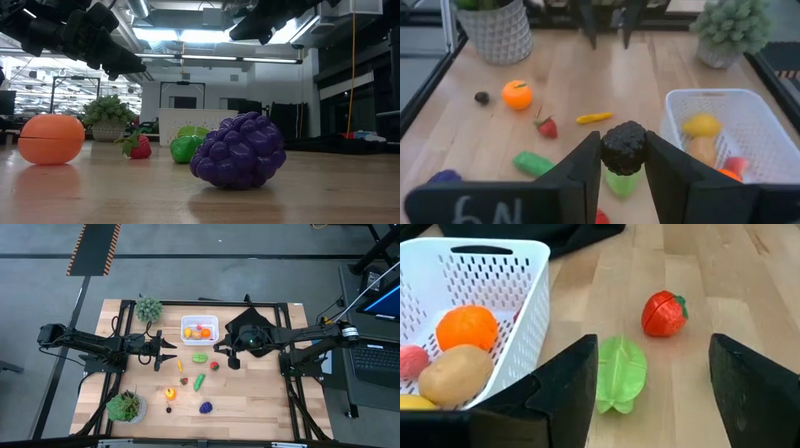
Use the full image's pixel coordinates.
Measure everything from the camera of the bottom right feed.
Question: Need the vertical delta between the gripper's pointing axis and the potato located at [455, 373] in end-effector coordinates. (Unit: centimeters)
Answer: Down: 8.3 cm.

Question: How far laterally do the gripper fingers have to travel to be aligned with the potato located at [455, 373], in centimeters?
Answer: Left: 13.6 cm.

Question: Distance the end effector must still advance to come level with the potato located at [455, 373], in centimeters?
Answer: 10.9 cm.

